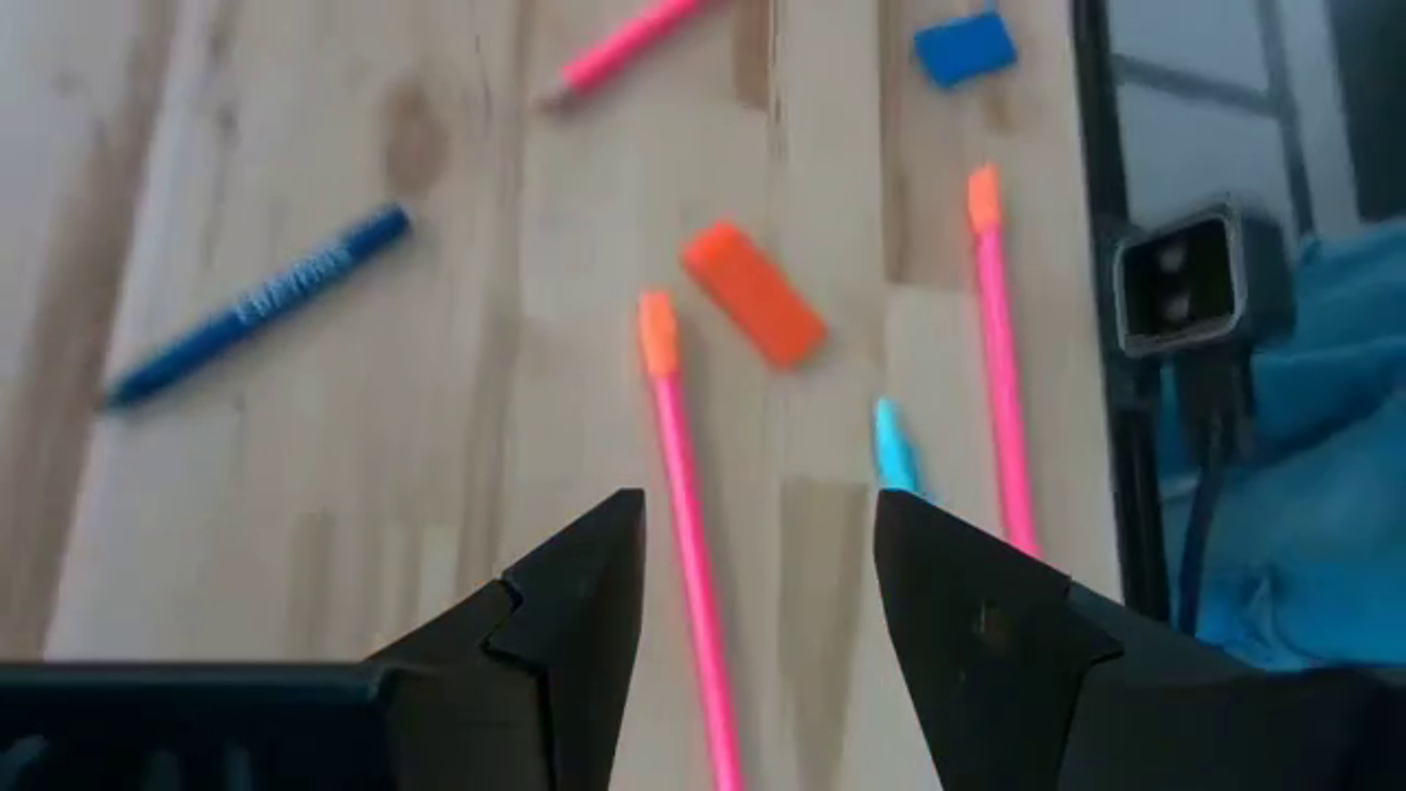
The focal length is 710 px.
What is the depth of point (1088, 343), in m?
0.275
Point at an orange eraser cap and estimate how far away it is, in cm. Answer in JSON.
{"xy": [983, 185], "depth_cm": 26.9}
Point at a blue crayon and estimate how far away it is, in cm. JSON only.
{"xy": [286, 293], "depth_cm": 18.9}
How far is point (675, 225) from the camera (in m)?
0.231
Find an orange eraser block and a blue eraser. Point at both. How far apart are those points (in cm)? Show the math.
Orange eraser block: at (730, 266), depth ~ 22.7 cm
Blue eraser: at (963, 47), depth ~ 27.4 cm
Gap across the image ~ 13.2 cm
Depth gap = 27.4 - 22.7 = 4.7 cm
Distance = sqrt(gap across the image**2 + depth gap**2) = sqrt(13.2**2 + 4.7**2) = 14.0 cm
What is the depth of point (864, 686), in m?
0.221
